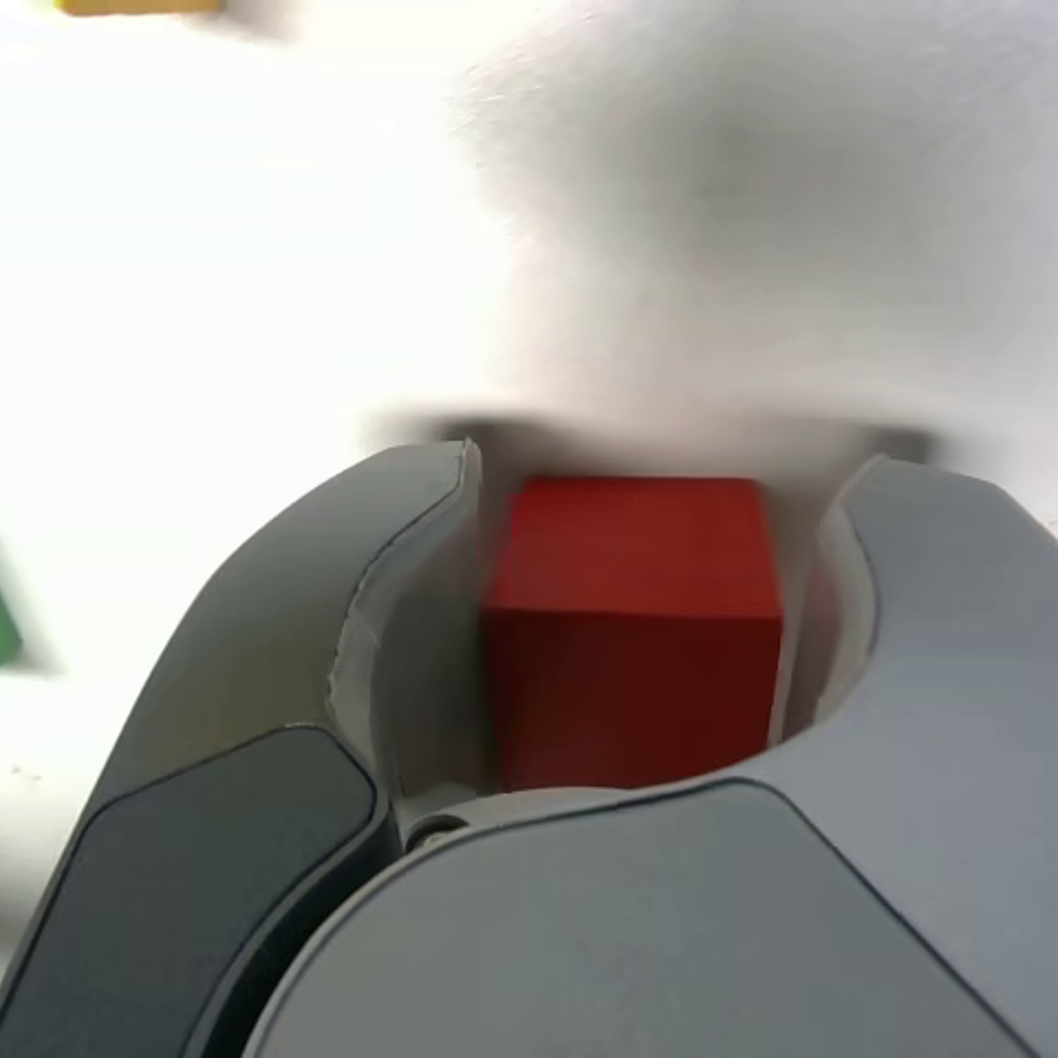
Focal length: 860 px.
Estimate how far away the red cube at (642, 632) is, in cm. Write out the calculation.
True size ≈ 3.9 cm
Opposite edges: (483, 632), (781, 632)
Apparent size = 781 - 483 = 298 px
Depth = focal length × true size / apparent size = 860 × 3.9 / 298 = 11.3 cm
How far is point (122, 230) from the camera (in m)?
0.14
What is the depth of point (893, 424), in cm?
13.3
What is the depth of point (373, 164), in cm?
12.6
